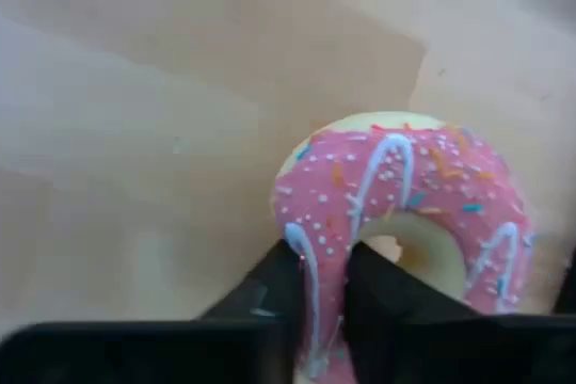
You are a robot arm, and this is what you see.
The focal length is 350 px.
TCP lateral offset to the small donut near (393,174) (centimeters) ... right: 1.5
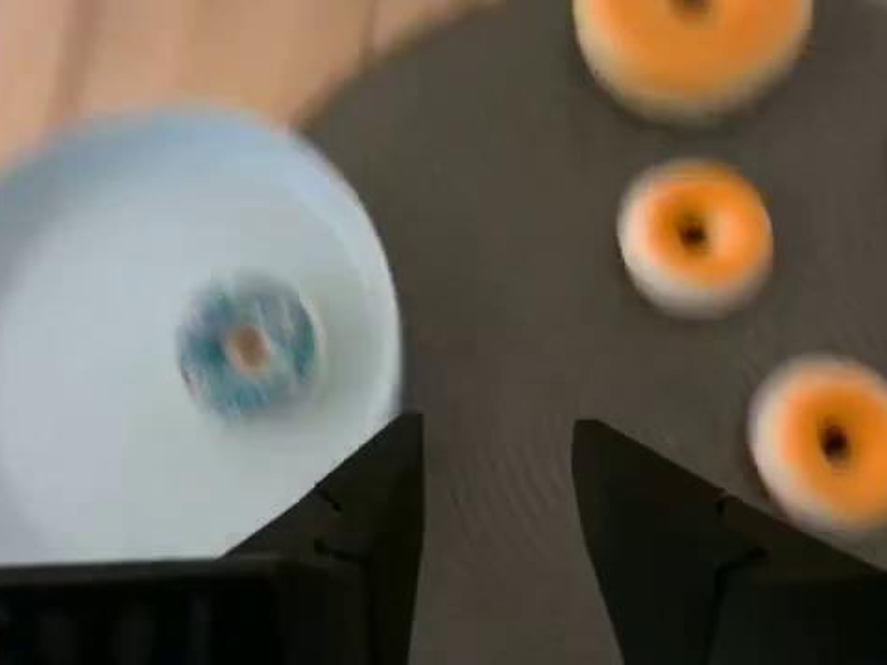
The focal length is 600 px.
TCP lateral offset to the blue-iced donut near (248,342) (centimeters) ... left: 7.8
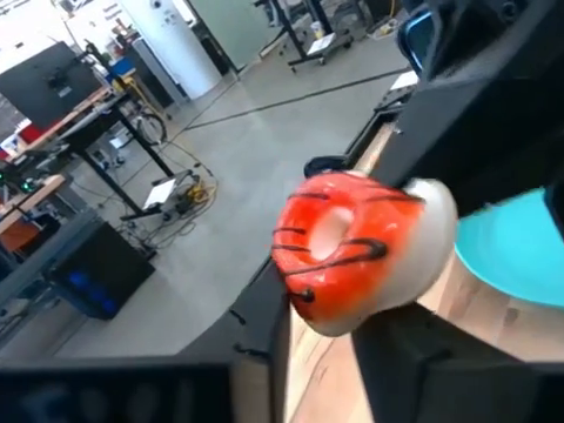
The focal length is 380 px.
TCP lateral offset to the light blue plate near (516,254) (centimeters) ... right: 19.3
